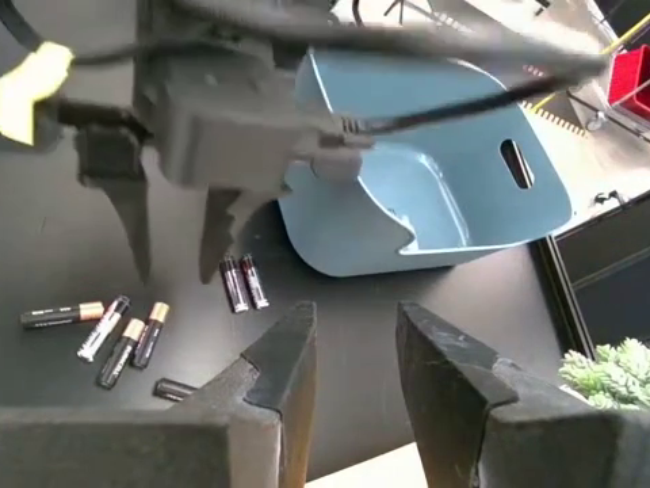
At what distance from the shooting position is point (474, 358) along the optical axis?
74mm

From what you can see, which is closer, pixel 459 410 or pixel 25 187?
pixel 459 410

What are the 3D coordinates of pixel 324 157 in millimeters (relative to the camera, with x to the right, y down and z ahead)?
(-1, -42, 216)

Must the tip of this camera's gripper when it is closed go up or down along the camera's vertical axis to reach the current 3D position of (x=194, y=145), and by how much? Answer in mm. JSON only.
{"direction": "up", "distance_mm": 53}

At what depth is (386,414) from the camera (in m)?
0.354

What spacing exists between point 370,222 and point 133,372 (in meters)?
0.180

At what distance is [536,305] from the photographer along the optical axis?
1.775ft

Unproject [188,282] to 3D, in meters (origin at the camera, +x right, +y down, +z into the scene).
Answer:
(-0.098, 0.028, 0.314)

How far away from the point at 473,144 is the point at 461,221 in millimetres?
90

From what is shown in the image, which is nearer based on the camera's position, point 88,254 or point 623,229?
point 88,254

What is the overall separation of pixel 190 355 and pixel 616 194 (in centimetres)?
372.6

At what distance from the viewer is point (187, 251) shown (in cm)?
32.5

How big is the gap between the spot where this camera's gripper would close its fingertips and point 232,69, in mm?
111

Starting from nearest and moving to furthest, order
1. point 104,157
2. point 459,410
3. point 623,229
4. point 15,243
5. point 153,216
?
point 459,410, point 104,157, point 15,243, point 153,216, point 623,229

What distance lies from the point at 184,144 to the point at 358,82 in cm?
30.3

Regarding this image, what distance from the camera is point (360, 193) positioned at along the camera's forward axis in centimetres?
29.1

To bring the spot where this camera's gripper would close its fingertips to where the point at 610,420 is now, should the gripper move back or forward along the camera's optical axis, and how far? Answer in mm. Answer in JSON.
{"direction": "back", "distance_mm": 71}

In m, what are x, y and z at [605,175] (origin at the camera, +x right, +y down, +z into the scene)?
(2.115, -0.516, 3.363)

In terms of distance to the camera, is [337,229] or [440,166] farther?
[440,166]

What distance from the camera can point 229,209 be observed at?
23.1 centimetres

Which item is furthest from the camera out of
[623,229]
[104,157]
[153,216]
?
[623,229]

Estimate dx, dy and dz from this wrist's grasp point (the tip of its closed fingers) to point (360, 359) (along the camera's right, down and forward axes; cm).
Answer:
(2.2, 7.6, 25.5)

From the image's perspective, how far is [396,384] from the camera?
373 mm

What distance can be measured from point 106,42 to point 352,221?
0.894 ft

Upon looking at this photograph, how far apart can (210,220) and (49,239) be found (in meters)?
0.116

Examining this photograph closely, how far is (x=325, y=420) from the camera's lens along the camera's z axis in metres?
0.322

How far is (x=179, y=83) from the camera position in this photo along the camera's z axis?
15.1 centimetres
